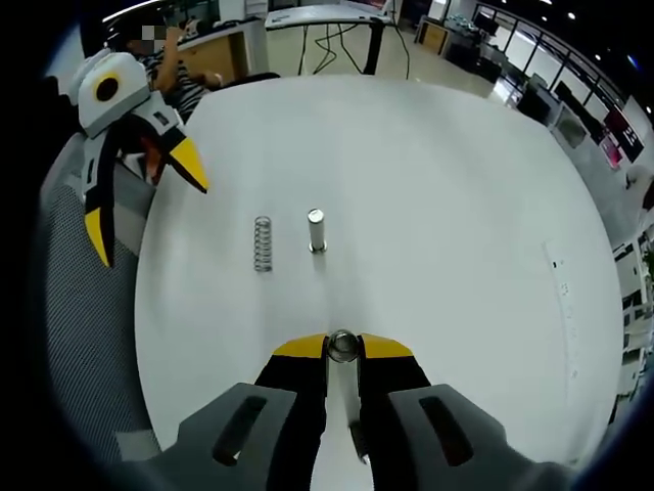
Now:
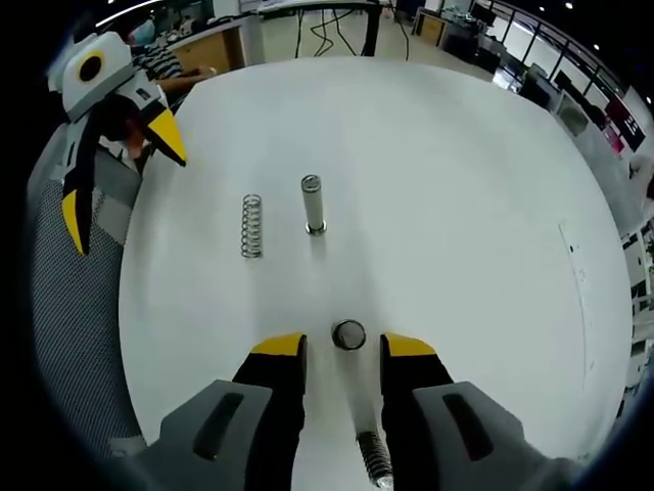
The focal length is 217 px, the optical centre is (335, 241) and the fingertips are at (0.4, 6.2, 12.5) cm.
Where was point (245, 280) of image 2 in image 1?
[256, 292]
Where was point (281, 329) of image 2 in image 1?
[296, 333]
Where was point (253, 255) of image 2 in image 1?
[264, 269]
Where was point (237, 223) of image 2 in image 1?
[250, 241]
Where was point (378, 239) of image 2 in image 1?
[371, 258]
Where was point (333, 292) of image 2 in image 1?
[332, 303]
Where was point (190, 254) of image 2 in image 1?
[206, 266]
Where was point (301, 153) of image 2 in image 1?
[305, 177]
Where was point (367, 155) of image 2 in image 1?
[364, 180]
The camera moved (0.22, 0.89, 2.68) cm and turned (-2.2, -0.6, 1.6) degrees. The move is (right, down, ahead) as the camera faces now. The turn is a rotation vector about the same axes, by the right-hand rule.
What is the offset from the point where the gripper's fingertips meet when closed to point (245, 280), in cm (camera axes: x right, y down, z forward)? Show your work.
Match in image 1: (256, 292)
Lens distortion: too large to triangulate
Depth ≈ 15.2 cm
Right of the camera ≈ -6.8 cm
Down from the camera ≈ 3.0 cm
Offset = (right, down, depth) - fingertips = (-6.8, 3.0, 15.2) - (0.4, 6.2, 12.5) = (-7.2, -3.2, 2.7) cm
Would the fingertips close on that exact spot? no
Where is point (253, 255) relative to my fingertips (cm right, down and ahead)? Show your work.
Match in image 1: (264, 269)
Lens distortion: small
With the camera's turn undone = (264, 269) rotated by (2.2, 0.6, -1.6) degrees = (267, 262)
Disparity in x = 267 - 253 = 14 px
Pixels from centre = 267 - 335 = -68 px
Depth = (focal length · move right - pixels from centre · move ahead) / disparity = (217 · 0.22 - (-68) · 2.68) / 14 = (47.74 - (-182.24)) / 14 = 229.98 / 14 = 16.4 cm
Right of the camera ≈ -6.6 cm
Down from the camera ≈ 1.1 cm
Offset = (right, down, depth) - fingertips = (-6.6, 1.1, 16.4) - (0.4, 6.2, 12.5) = (-7.0, -5.1, 3.9) cm
Would the fingertips close on that exact spot? no
